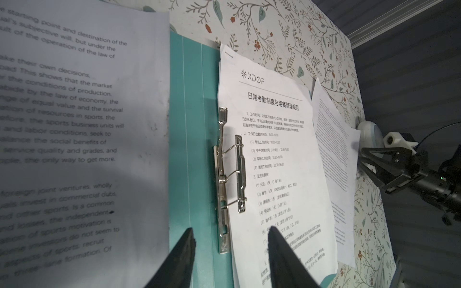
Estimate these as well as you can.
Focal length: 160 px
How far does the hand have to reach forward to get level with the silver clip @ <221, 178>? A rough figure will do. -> 7 cm
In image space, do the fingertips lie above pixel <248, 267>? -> yes
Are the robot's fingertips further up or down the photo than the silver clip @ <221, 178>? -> down
